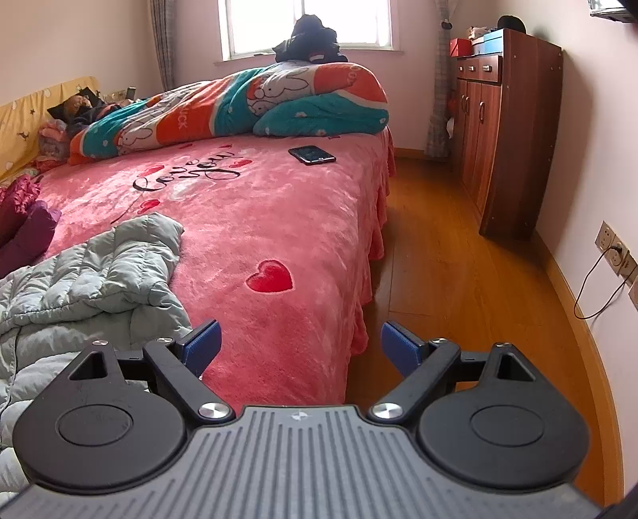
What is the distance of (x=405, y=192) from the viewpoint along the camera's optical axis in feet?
4.784

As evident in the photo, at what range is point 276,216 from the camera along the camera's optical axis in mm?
348

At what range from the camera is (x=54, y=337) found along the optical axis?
0.177 m

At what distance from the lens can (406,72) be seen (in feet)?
5.275

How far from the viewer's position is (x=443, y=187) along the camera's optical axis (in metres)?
1.488

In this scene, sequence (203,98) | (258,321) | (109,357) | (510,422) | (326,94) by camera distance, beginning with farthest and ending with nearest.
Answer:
(203,98) > (326,94) > (258,321) > (109,357) > (510,422)

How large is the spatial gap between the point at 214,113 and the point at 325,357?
844 mm

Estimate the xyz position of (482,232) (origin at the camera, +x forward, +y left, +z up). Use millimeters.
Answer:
(1077, -775, 88)

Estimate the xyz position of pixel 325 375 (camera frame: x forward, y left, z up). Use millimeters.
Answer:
(203, -19, -89)

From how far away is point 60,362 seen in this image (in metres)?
0.162

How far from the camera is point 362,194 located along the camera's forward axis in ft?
1.481

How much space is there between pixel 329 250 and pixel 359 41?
6.689 feet

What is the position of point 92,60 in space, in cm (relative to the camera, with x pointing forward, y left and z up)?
(142.7, 153.7, 143.4)

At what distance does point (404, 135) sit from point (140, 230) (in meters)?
1.962

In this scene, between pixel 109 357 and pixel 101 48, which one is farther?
pixel 101 48

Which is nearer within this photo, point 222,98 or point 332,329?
point 332,329

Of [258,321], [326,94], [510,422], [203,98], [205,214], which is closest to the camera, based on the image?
[510,422]

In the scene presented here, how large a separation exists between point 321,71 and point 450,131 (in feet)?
4.598

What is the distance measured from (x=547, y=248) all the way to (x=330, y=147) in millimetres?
982

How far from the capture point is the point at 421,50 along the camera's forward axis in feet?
4.869

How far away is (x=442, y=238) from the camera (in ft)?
3.507

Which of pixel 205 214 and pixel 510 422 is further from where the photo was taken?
pixel 205 214

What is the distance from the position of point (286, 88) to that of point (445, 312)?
76.7 centimetres
